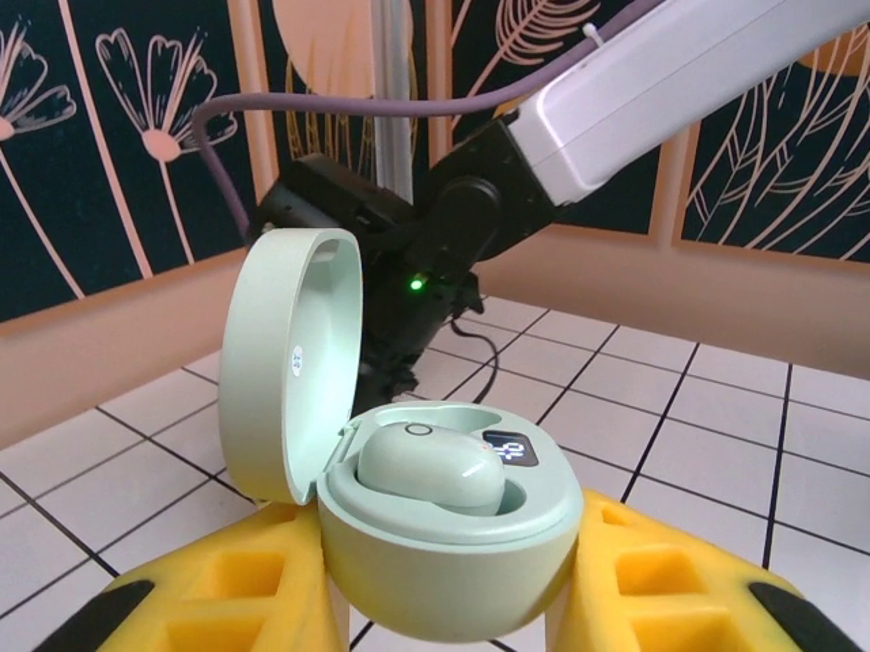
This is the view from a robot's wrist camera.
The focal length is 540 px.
- the mint earbud at (428,469) to the mint charging case at (449,544) dist: 11 millimetres.
- the mint earbud depth estimate: 71 millimetres.
- the mint earbud real-world length: 20 millimetres.
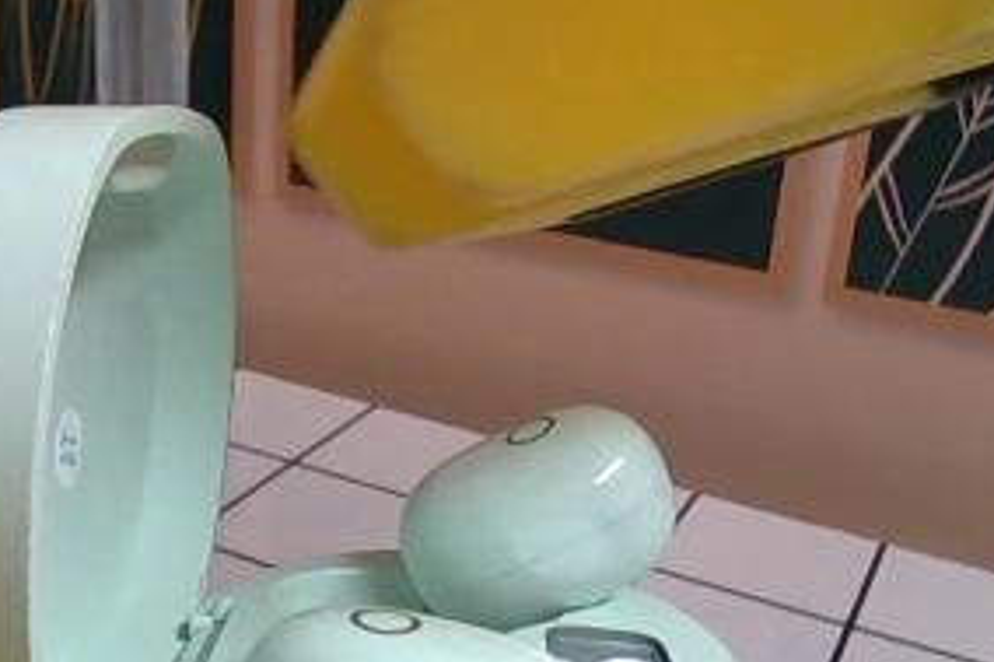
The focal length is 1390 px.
- the bud depth estimate: 106 millimetres.
- the bud real-world length: 22 millimetres.
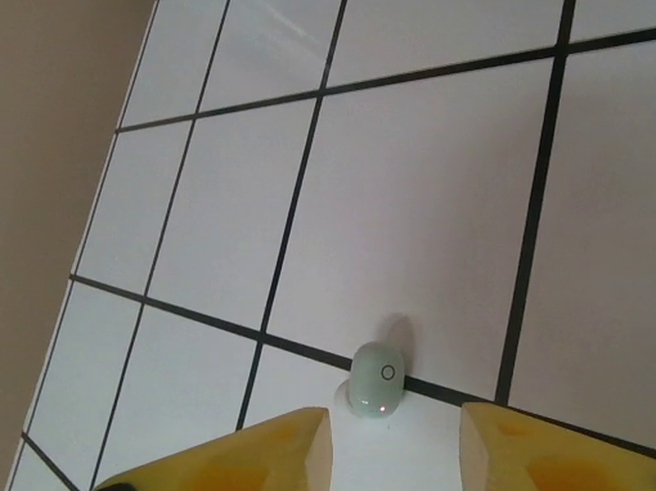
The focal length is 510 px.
- the tiled counter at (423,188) depth estimate: 161 millimetres.
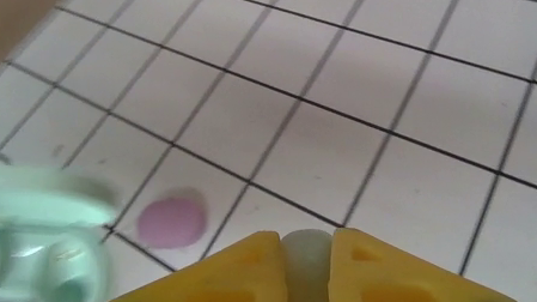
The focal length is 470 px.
- the pink earbud at (174,217) depth estimate: 443 millimetres.
